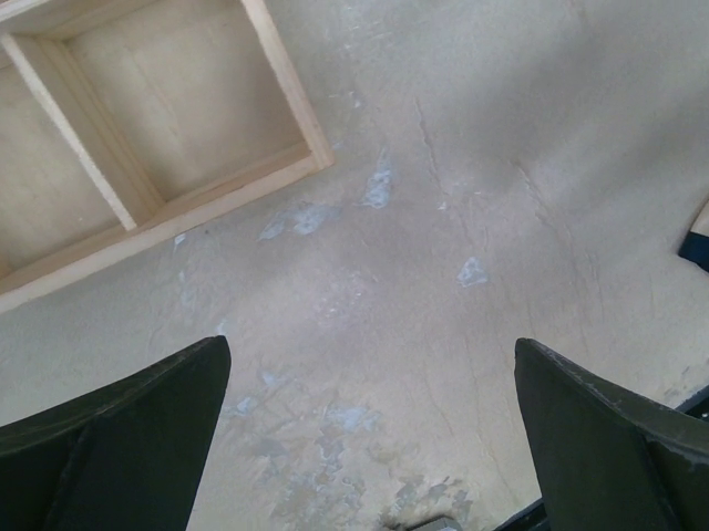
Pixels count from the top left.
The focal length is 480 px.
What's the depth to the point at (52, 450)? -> approximately 2.9 inches
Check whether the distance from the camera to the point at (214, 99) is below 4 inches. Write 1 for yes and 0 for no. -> 0
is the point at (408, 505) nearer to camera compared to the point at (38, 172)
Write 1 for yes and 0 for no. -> 0
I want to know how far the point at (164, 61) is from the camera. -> approximately 8.0 inches
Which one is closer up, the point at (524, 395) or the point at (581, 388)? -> the point at (581, 388)
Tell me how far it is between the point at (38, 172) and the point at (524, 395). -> approximately 8.4 inches
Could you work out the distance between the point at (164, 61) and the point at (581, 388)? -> approximately 7.8 inches
